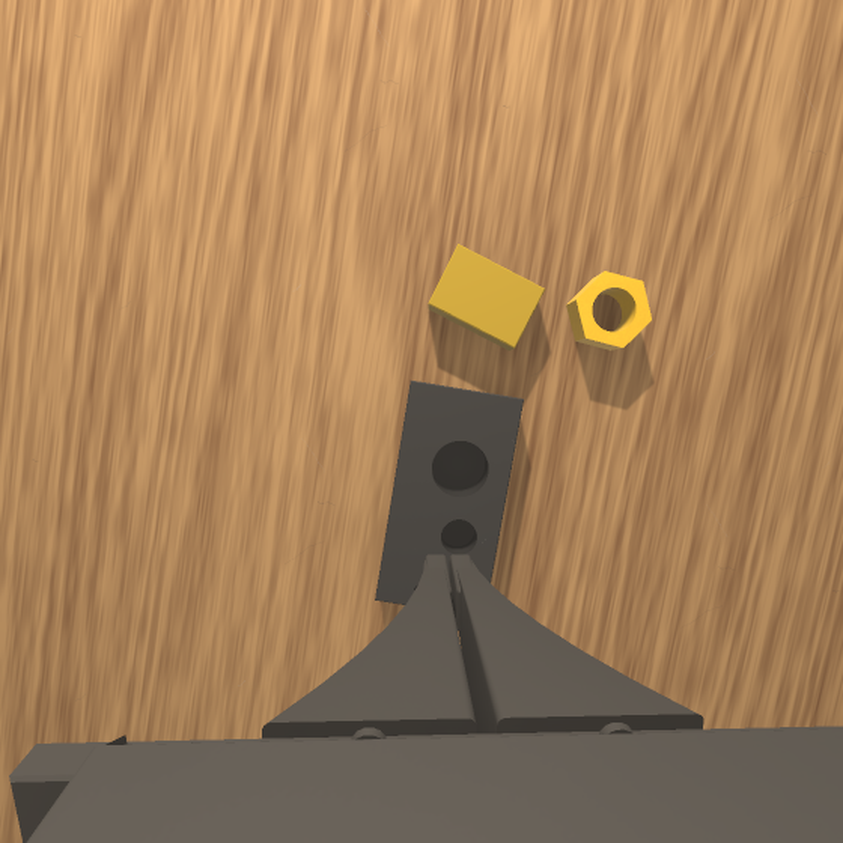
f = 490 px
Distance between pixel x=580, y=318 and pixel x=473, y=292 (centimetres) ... 4.1 cm
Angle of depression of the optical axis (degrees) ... 86 degrees
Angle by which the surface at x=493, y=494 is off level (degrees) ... 0 degrees
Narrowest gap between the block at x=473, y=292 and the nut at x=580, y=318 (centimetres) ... 1.2 cm
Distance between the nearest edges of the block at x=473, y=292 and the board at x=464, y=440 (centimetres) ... 1.8 cm
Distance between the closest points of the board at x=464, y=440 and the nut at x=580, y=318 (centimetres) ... 3.3 cm
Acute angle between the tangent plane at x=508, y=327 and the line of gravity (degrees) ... 90 degrees
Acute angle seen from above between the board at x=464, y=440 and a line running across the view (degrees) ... 81 degrees
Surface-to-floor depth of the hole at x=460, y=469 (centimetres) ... 1.2 cm
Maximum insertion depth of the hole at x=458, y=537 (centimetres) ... 1.0 cm
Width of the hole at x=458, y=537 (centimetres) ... 1.4 cm
